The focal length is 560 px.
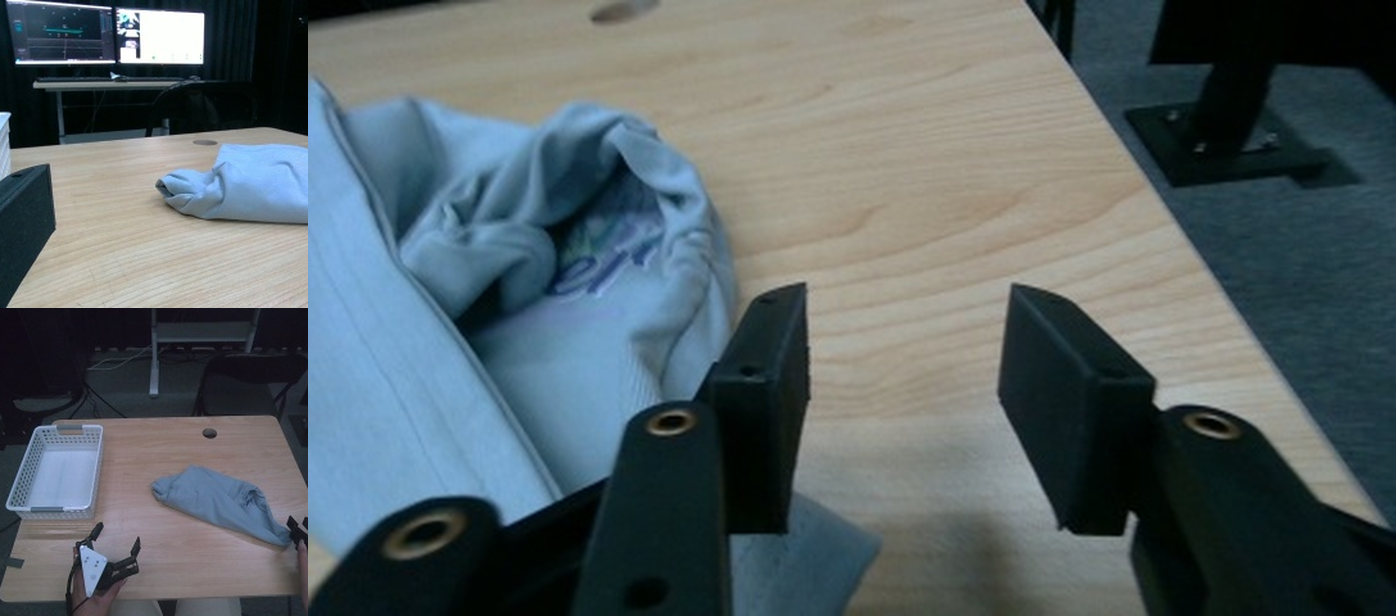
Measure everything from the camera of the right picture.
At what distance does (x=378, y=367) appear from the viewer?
14.4 cm

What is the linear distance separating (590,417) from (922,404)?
88mm

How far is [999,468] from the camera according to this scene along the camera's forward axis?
0.423ft

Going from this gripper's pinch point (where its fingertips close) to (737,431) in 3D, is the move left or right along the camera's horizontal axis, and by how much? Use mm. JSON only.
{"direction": "left", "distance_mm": 23}

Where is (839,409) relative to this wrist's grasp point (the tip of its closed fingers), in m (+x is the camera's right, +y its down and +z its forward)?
(-0.012, 0.020, 0.033)

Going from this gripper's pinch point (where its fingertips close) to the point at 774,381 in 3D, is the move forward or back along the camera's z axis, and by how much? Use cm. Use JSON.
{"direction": "back", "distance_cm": 4.1}

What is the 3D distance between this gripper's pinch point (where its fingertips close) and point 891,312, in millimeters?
53

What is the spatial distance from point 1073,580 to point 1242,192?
128.9 centimetres

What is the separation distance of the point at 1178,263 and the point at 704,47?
273 millimetres

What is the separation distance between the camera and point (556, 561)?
0.06 metres

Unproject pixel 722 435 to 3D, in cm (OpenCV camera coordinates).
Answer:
(-1.7, 1.6, 7.2)

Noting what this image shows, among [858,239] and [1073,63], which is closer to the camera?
[858,239]

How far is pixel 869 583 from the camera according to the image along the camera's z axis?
0.381ft

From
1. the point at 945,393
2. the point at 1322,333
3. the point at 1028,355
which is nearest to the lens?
the point at 1028,355

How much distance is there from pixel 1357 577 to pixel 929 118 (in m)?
0.21

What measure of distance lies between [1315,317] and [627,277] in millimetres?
1106

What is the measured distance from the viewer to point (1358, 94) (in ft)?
4.22

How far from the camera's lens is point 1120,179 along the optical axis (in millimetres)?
191

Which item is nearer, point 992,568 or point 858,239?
point 992,568

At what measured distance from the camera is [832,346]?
0.16 m

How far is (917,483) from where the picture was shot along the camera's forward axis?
0.13 m

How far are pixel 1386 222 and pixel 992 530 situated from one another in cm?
132.4

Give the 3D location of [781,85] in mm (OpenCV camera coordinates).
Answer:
(-34, -108, 271)

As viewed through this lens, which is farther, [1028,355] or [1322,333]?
[1322,333]

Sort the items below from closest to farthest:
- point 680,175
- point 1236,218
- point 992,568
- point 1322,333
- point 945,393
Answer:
point 992,568 → point 945,393 → point 680,175 → point 1322,333 → point 1236,218

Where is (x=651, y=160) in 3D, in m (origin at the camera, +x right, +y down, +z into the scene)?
(-0.063, -0.046, 0.176)

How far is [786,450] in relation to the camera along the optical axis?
77mm
